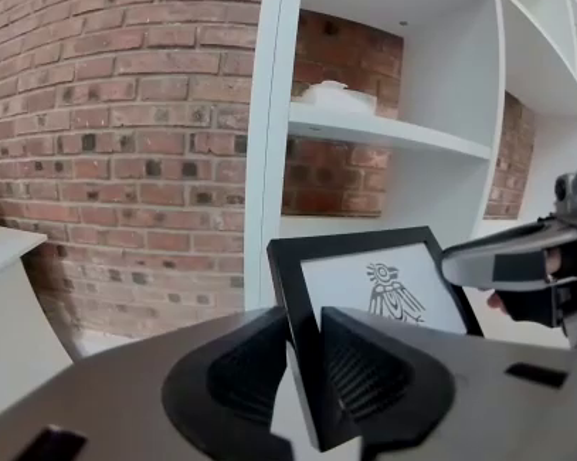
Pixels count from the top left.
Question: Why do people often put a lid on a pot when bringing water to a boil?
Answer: A lid traps heat and steam, so the water boils faster.

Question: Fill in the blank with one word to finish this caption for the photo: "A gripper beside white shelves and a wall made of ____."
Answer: Bricks

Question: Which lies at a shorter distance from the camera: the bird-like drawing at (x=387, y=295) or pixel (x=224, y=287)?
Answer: In the comparison between the bird-like drawing at (x=387, y=295) and pixel (x=224, y=287), the closer to the camera is the bird-like drawing at (x=387, y=295).

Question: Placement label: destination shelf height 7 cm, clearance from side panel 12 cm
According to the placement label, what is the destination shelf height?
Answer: 7 cm

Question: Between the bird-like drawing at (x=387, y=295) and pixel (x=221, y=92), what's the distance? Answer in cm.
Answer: Going straight from the bird-like drawing at (x=387, y=295) to pixel (x=221, y=92) covers 47 cm.

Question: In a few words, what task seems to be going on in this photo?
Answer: Handling a framed picture

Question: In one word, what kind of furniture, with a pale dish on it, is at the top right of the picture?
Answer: Shelves

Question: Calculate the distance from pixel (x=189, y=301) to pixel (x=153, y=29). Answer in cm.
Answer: As the crow flies, pixel (x=189, y=301) to pixel (x=153, y=29) is 69 cm.

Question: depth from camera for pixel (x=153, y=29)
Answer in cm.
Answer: The z-distance from the camera to pixel (x=153, y=29) is 30 cm.

